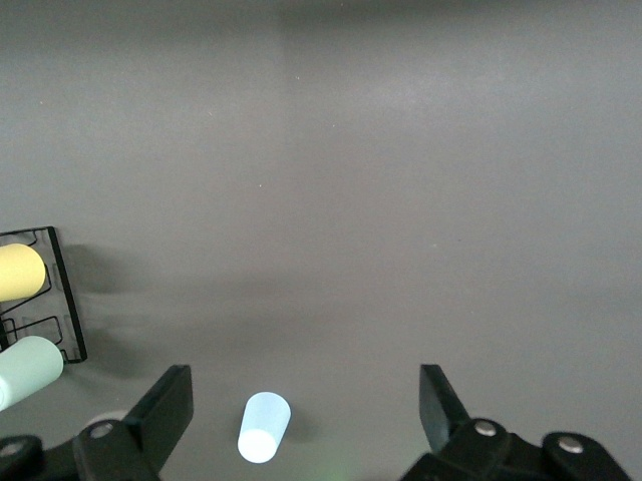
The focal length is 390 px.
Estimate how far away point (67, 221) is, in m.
0.590
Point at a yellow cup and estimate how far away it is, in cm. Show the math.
Pixel: (21, 271)
Endpoints: (24, 245), (24, 299)
Apparent size = 299 - 245 = 54 px
Real size ≈ 7.4 cm
Distance from the camera = focal length × real size / apparent size = 390 × 7.4 / 54 = 53.4 cm
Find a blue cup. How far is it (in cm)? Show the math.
Pixel: (264, 428)
Endpoints: (241, 422), (284, 433)
Apparent size = √((284 - 241)² + (433 - 422)²) = 44 px
Real size ≈ 6.6 cm
Distance from the camera = focal length × real size / apparent size = 390 × 6.6 / 44 = 58.5 cm
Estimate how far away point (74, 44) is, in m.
0.533
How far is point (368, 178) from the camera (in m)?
0.552
